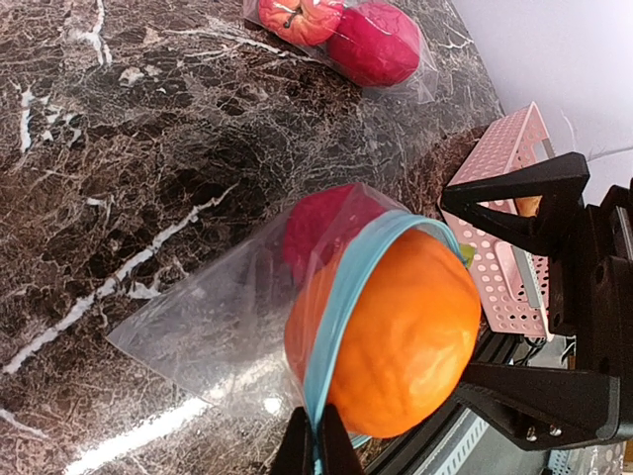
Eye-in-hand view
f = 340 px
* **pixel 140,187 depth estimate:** 0.172 m
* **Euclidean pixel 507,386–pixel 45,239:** 0.211 m
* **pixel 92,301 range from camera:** 0.149 m
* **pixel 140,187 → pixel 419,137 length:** 0.277 m
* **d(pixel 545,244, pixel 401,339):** 0.135 m
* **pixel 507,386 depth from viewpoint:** 0.091 m
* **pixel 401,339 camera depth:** 0.087 m
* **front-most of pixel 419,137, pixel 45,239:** Pixel 45,239
